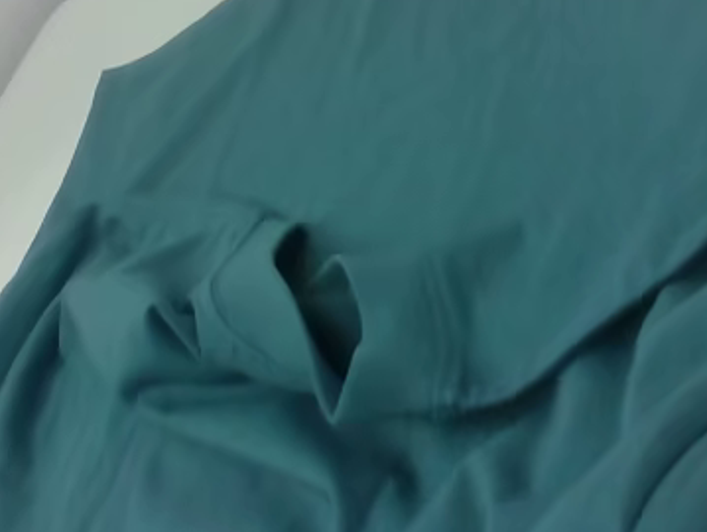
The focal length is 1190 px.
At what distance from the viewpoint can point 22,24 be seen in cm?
106.6

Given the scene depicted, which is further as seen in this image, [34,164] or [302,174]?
[34,164]

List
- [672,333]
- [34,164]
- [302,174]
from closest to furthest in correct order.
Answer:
[672,333]
[302,174]
[34,164]

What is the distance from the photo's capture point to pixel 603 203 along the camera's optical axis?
344mm

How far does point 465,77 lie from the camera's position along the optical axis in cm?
43.3

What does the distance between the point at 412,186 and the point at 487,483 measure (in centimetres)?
13.7

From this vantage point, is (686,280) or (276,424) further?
(276,424)

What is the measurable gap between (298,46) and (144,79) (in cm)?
15.5

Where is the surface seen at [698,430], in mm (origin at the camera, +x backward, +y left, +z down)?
(-271, -75, 36)

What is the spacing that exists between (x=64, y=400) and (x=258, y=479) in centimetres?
18.0

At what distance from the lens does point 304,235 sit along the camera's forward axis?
0.457 m

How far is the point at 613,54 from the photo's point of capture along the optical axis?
377 mm

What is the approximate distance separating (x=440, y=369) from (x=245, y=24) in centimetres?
32.7

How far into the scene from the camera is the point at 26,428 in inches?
21.70

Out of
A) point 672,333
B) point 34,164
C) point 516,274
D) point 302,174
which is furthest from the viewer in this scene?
point 34,164

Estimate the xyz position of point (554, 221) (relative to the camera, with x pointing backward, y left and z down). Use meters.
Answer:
(-0.356, -0.059, -0.013)

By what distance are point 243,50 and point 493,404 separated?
1.072 ft

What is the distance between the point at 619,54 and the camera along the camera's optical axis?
0.375 metres

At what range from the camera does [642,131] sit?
348 millimetres

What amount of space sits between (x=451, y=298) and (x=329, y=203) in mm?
104

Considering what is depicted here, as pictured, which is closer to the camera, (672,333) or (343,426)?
(672,333)

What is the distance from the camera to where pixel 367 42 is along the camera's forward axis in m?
0.503

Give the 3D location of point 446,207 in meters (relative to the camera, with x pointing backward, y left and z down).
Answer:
(-0.399, -0.031, -0.019)
